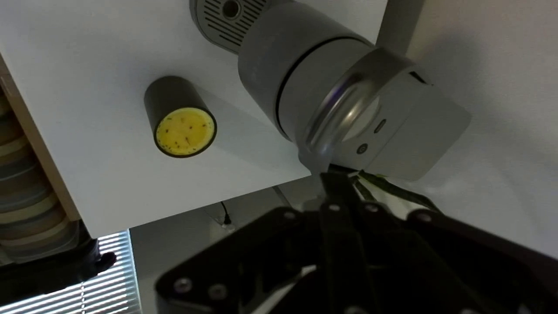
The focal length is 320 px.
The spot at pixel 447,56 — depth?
About 75 centimeters.
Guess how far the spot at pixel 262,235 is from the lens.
Roughly 11 centimeters from the viewpoint.
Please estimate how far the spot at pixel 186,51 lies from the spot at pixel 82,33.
Straight line: 14 centimeters.
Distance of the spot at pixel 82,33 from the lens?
Maybe 42 centimeters.
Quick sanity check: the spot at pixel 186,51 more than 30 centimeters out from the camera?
Yep
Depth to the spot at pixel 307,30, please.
It's 28 centimeters away.
